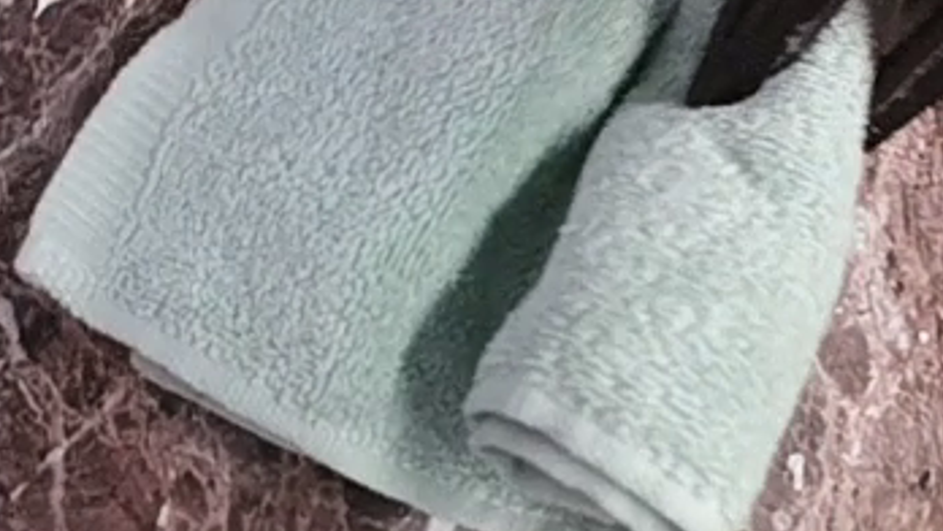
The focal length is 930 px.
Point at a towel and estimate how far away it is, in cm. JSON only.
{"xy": [632, 399], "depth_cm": 12.8}
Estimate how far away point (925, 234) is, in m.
0.22
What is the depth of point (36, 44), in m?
0.15
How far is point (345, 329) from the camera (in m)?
0.14
